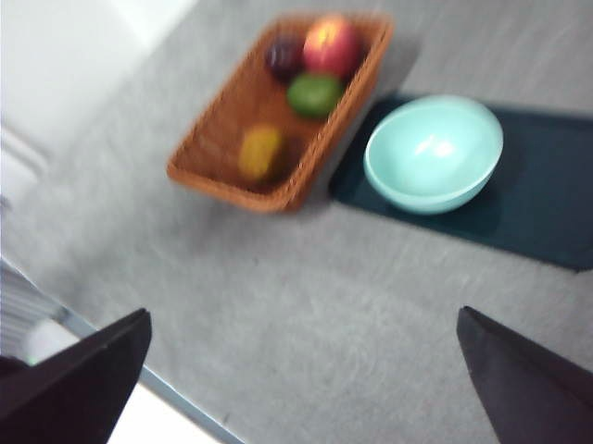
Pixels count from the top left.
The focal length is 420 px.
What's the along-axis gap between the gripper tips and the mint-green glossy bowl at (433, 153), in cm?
33.0

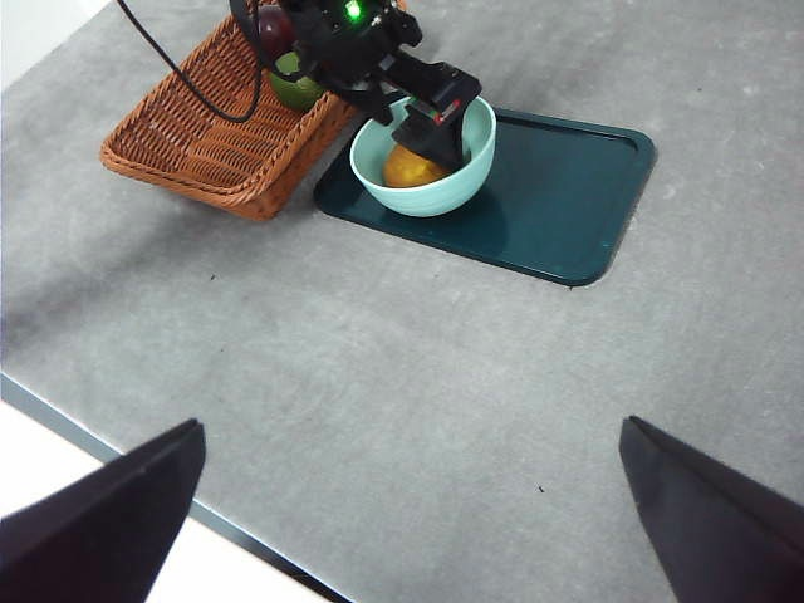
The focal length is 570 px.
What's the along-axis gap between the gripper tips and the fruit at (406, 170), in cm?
35.9

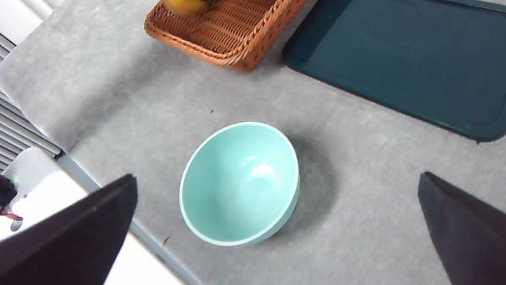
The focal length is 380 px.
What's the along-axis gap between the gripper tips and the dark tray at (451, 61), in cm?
29.3

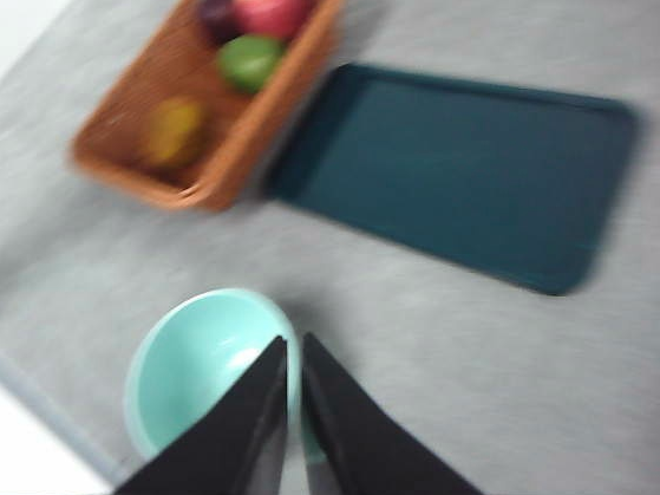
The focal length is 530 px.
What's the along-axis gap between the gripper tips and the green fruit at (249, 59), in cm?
41.2

